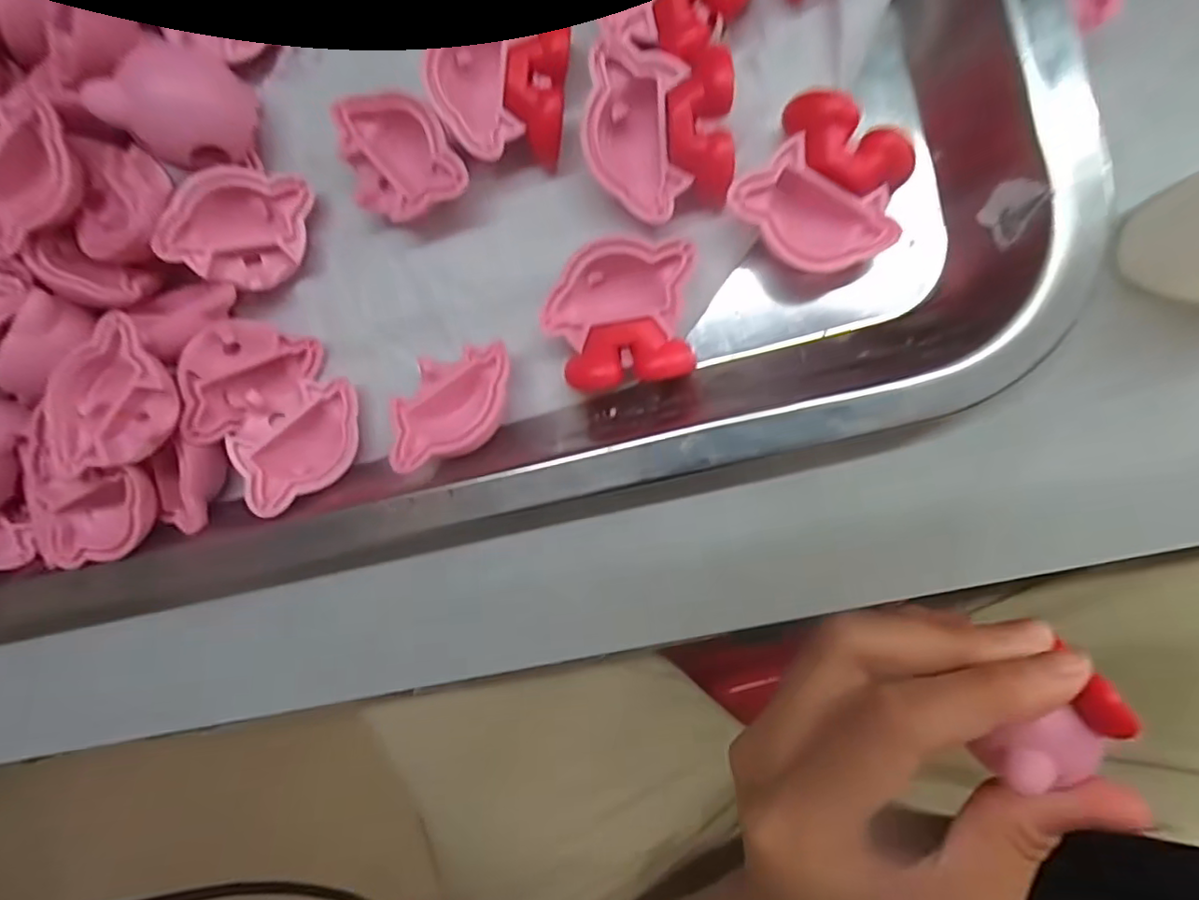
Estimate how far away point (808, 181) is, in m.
0.13
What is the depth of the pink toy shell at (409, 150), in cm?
14.9
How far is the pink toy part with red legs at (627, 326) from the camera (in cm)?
14.1
